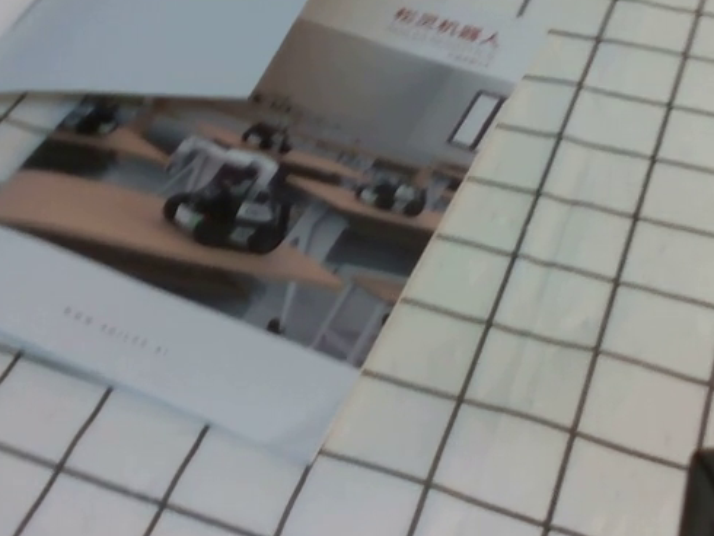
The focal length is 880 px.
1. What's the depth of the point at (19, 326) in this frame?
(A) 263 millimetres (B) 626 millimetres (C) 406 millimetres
C
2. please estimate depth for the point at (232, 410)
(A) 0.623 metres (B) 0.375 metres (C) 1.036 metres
B
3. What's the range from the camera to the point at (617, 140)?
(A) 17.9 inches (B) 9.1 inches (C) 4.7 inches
A
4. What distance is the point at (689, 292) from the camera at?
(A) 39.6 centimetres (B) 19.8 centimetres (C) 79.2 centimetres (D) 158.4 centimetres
A
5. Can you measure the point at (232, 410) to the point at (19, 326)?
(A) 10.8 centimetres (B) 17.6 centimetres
A
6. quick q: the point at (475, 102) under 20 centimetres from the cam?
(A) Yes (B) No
B
